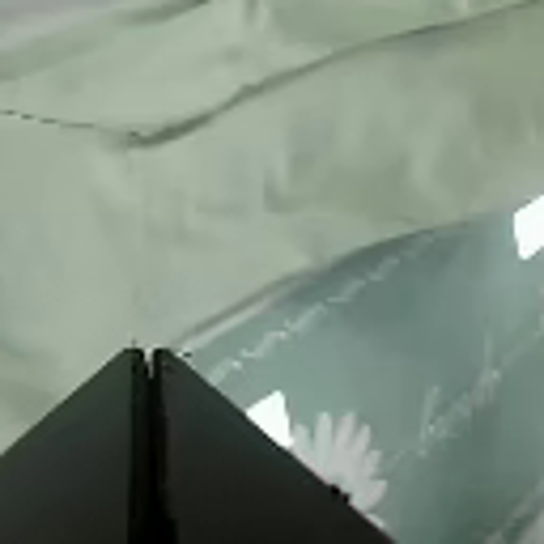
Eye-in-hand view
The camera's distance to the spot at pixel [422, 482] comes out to 0.609 m.
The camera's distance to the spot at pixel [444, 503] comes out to 0.628 m.
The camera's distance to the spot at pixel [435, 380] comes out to 0.613 m.
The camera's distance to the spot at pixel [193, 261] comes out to 0.460 m.
